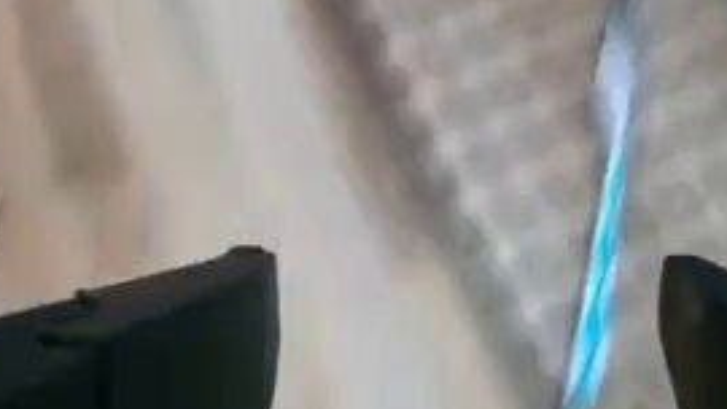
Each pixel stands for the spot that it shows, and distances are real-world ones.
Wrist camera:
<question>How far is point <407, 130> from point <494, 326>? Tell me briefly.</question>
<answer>About 4.0 inches, straight-line.</answer>
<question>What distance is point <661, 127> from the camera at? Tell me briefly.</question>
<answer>17.0 inches.</answer>
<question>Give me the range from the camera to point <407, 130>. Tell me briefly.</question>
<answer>Somewhere near 16.7 inches.</answer>
